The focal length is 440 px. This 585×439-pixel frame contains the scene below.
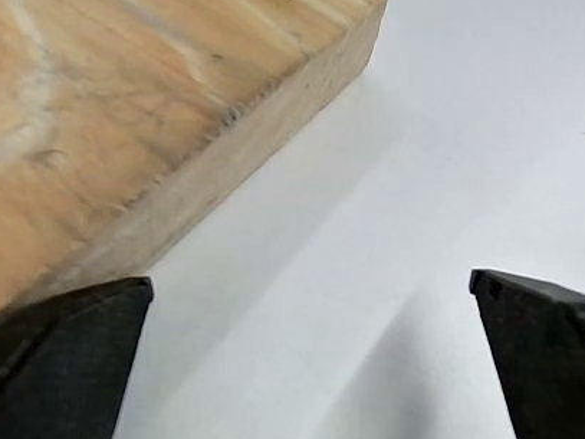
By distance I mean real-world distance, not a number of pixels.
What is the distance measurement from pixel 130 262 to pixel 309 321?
47 millimetres

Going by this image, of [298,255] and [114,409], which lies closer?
[114,409]

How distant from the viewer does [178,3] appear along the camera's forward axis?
13.1cm

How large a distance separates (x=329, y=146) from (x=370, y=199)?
24 millimetres

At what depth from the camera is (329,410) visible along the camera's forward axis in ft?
0.343

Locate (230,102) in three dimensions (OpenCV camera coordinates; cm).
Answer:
(-1.6, -3.0, 11.4)

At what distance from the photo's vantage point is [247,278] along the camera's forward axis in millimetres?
119

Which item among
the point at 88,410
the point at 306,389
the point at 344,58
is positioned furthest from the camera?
the point at 344,58

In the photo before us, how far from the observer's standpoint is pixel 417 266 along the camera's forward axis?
126mm

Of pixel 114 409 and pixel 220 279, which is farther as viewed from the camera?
pixel 220 279

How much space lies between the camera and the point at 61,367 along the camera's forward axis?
70 mm

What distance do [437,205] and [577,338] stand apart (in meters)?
0.079

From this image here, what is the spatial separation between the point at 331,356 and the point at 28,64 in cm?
10.2

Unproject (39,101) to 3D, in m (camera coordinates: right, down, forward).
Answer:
(-0.057, -0.026, 0.104)

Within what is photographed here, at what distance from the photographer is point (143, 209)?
100 mm

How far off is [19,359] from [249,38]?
0.100 meters

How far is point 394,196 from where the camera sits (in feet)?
0.449

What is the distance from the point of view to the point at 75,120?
0.338 feet

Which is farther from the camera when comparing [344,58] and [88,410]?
[344,58]

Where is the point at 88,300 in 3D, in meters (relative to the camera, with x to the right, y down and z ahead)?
(-0.036, 0.014, 0.080)

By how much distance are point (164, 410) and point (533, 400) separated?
7.8 centimetres

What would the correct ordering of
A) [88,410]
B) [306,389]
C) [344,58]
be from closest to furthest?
1. [88,410]
2. [306,389]
3. [344,58]

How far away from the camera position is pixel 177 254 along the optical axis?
0.121 metres
